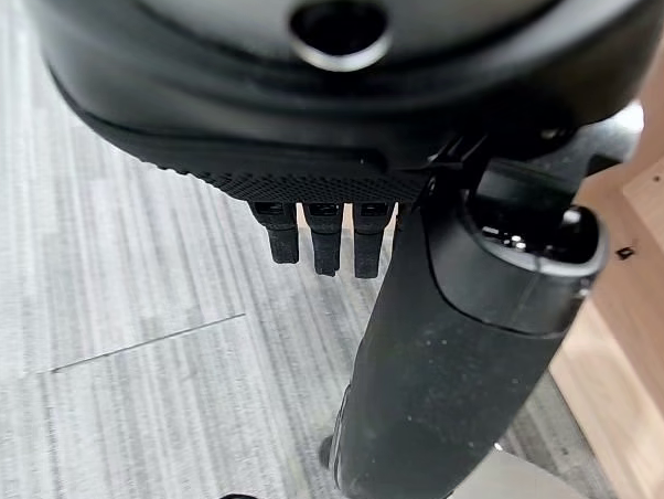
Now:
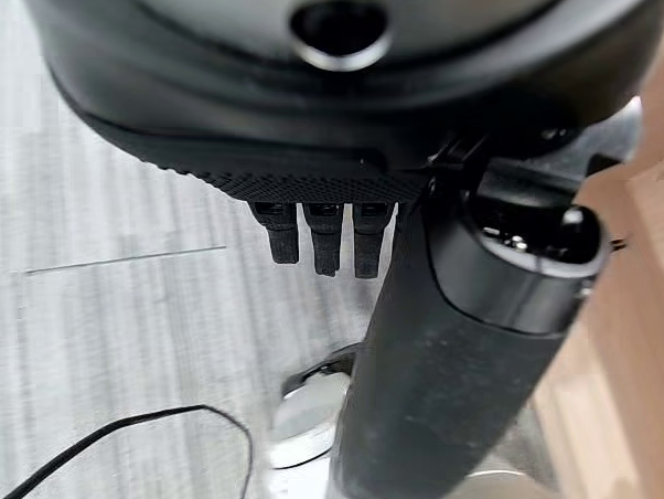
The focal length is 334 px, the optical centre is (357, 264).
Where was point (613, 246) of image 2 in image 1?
[621, 254]
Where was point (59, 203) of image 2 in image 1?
[80, 297]
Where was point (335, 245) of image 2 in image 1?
on the gripper
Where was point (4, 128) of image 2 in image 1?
[22, 233]
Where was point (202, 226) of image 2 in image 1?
[219, 297]
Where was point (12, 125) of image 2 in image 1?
[29, 229]
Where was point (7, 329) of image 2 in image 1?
[37, 431]
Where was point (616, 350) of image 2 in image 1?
[650, 358]
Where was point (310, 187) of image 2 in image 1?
on the gripper
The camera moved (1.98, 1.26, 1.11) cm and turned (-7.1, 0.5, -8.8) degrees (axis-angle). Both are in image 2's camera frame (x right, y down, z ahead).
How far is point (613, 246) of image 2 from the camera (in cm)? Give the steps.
Same point in image 1: (621, 254)
Lens distortion: small
Corrected for the turn = (621, 254) rotated by (7.1, -0.5, 8.8) degrees = (619, 253)
Disparity in y = 253 - 246 = 7 px, too small to triangulate
Depth by eye ~ 63.6 cm
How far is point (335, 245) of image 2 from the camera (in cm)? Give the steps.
Same point in image 1: it moves with the camera, so can't triangulate
Depth by eye ~ 15.2 cm
